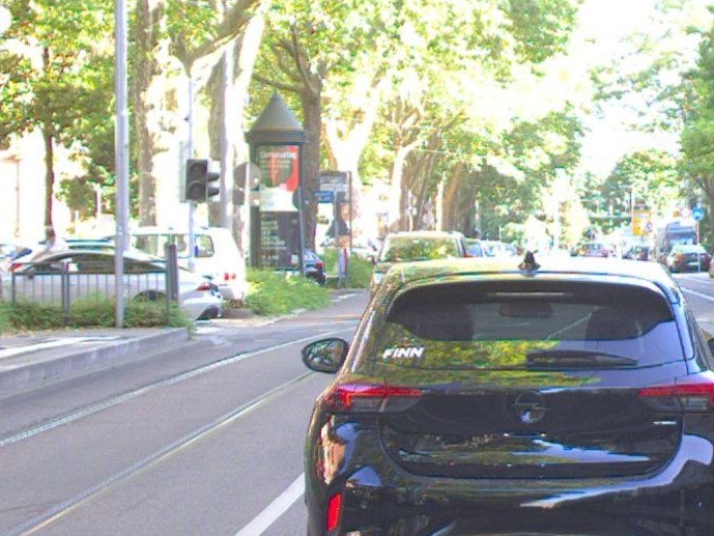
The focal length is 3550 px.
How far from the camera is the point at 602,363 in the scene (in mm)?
12596

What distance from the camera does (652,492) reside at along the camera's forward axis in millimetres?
12507

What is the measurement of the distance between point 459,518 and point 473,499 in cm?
9

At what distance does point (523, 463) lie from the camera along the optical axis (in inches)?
496

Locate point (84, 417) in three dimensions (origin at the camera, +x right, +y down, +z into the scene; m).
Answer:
(-2.32, 1.27, 30.48)

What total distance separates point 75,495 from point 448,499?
9175 mm

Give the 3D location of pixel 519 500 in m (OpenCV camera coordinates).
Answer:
(0.57, 0.81, 12.46)

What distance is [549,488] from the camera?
1252cm

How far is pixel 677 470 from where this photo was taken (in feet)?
41.1

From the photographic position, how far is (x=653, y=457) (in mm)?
12435

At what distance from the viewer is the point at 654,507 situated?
489 inches

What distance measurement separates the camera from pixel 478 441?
41.6 ft

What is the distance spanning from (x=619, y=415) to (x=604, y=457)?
18 centimetres

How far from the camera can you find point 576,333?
1288 centimetres

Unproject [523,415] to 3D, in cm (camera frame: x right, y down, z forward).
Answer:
(59, 52, 1258)
